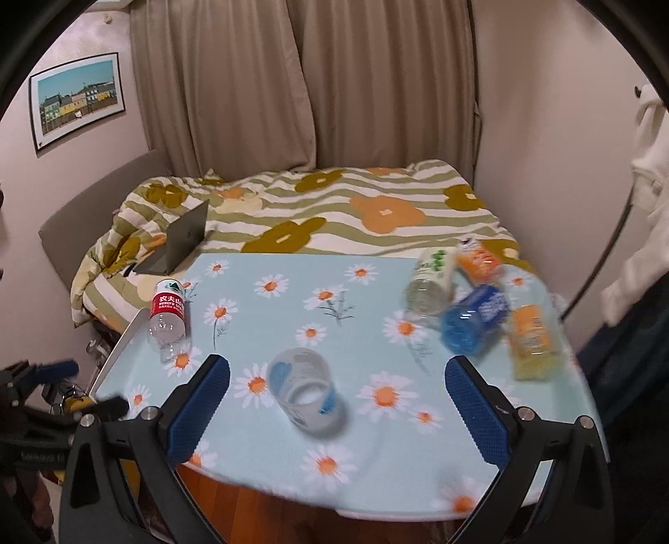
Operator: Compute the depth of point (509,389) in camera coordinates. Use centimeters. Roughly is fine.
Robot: Approximately 25 cm.
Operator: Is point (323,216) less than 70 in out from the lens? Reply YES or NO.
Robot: YES.
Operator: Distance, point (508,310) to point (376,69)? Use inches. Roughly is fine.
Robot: Approximately 58 in.
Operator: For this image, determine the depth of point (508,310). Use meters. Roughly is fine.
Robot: Approximately 0.28 m.
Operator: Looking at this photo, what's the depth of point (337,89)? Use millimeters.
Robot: Approximately 1185 mm.
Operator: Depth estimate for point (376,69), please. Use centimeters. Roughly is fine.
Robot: Approximately 106 cm.
